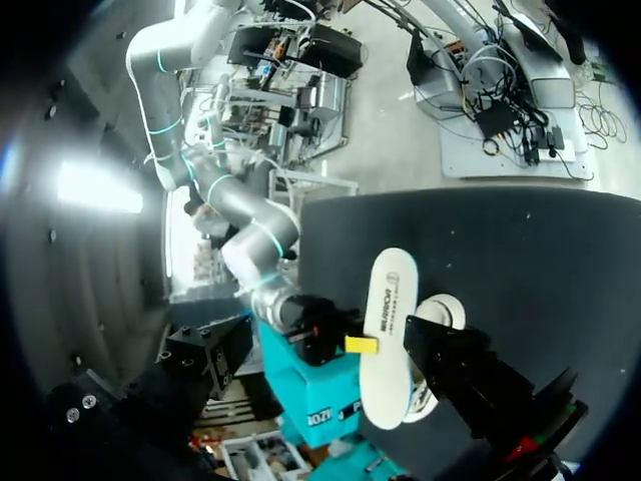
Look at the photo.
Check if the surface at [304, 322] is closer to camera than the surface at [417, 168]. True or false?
true
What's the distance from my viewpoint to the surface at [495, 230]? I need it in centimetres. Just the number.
22.2
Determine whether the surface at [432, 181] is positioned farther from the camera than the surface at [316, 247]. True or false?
true
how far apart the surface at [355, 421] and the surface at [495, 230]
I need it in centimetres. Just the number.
59.4
